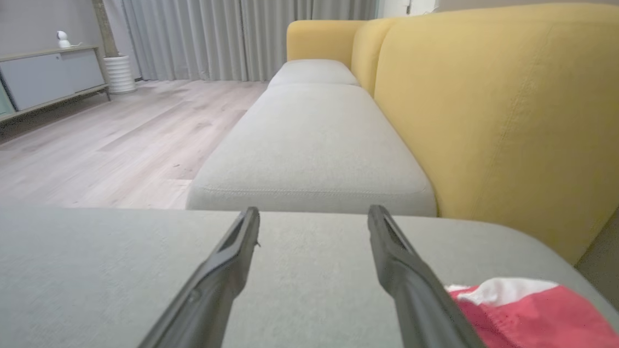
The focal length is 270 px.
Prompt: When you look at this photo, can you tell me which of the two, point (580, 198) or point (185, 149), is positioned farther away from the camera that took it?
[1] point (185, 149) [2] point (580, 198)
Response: 1

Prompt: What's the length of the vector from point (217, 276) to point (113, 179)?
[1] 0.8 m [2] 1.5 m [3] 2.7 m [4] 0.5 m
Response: 2

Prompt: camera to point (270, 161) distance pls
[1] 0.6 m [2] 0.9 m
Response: 1

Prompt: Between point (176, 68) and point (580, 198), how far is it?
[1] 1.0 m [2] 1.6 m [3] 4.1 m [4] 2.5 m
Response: 3

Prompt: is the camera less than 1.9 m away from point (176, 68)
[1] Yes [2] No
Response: 2

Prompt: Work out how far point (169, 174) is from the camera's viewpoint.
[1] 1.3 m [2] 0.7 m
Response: 1

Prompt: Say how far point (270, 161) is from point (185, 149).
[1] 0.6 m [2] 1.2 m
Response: 2

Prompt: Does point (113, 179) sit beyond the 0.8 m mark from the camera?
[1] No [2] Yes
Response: 2

